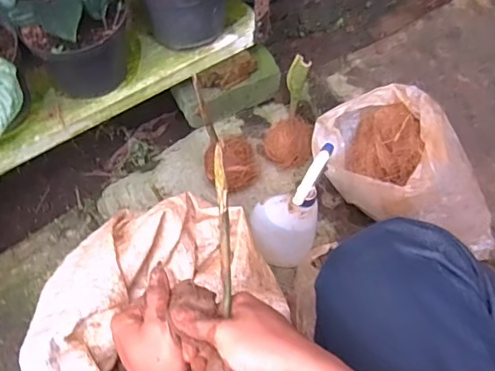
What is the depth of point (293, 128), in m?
0.815
